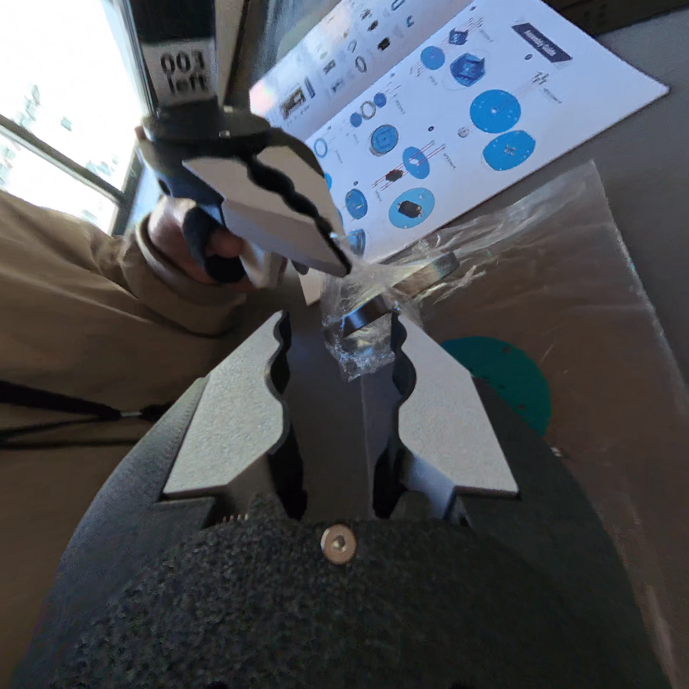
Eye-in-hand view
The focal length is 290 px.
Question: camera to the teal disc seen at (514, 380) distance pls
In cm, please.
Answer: about 17.5 cm

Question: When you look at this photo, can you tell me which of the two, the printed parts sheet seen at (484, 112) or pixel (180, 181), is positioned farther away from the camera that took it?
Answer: the printed parts sheet seen at (484, 112)

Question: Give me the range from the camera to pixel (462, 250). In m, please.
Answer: about 0.217 m

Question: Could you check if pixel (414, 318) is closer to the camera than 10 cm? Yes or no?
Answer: no

